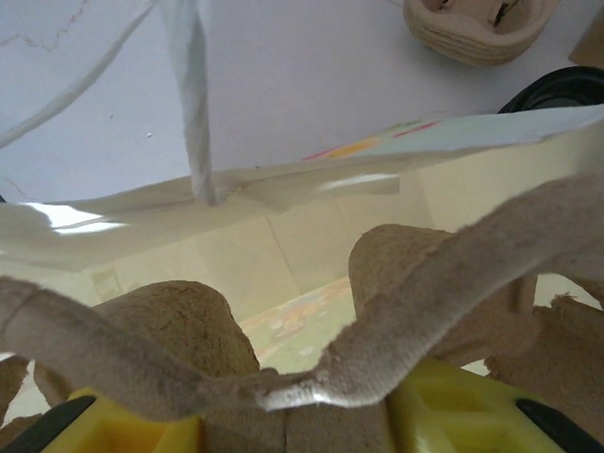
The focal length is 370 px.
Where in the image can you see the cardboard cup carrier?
[179, 330]

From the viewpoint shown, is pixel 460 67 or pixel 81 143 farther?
pixel 81 143

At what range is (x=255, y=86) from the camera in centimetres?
36.1

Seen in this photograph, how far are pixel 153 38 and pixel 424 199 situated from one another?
0.319 meters

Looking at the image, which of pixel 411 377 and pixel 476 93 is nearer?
pixel 411 377

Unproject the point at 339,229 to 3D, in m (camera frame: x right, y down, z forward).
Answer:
(0.034, 0.003, 0.320)

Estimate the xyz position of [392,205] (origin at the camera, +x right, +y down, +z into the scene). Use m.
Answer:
(0.081, -0.019, 0.325)

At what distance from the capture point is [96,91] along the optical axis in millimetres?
390

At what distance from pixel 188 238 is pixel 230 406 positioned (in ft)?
0.883

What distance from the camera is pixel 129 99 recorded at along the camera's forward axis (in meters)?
0.383

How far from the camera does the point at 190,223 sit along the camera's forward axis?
315mm

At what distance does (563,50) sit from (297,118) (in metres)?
0.238

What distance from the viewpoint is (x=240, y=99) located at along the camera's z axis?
0.363m

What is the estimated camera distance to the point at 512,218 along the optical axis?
2.39 inches

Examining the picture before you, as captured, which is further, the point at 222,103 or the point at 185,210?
the point at 222,103

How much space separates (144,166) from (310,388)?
361mm

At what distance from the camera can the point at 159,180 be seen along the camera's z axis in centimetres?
37.1

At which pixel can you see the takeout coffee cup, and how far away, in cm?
(562,90), 25.9 cm

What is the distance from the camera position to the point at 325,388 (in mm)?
62
